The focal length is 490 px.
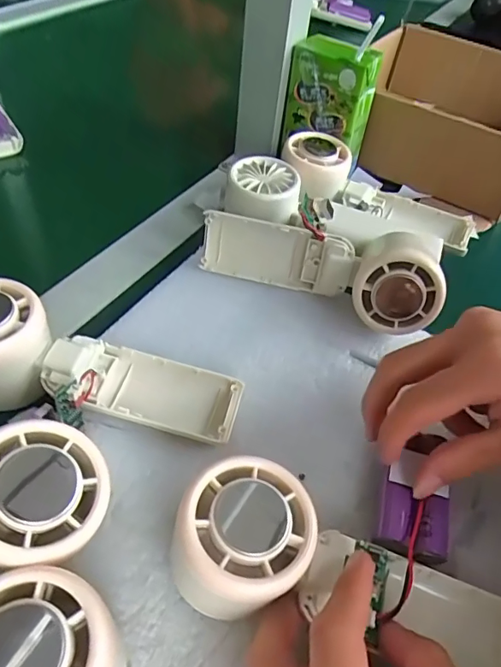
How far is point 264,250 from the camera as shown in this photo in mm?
344

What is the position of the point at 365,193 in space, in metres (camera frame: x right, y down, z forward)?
(0.096, -0.116, 0.415)

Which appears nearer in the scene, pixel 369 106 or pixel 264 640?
pixel 264 640

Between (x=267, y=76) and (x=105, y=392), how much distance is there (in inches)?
12.49

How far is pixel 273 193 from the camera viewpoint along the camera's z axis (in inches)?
13.93

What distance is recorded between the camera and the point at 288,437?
278 mm

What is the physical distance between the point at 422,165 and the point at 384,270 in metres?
0.262

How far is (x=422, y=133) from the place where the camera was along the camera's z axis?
0.456m

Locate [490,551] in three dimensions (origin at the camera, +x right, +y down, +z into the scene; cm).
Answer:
(12.1, 11.0, 24.1)

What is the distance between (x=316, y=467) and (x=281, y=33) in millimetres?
341

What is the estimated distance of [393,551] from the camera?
0.724 feet

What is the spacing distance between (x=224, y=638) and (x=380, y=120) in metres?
0.436

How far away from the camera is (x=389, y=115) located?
450 mm

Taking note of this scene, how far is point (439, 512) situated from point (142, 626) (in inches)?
5.84

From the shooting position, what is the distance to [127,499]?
0.243 m

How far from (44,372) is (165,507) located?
97 millimetres

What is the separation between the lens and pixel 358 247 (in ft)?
1.147

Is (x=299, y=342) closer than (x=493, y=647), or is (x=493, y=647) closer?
(x=493, y=647)

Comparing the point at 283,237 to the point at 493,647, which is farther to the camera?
the point at 283,237

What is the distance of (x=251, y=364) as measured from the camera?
30.5 cm

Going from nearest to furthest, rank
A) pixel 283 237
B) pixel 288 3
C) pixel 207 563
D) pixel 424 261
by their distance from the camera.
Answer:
pixel 207 563 → pixel 424 261 → pixel 283 237 → pixel 288 3

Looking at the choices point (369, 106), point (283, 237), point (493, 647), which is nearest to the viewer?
point (493, 647)

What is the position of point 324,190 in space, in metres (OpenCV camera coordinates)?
(0.060, -0.115, 0.401)
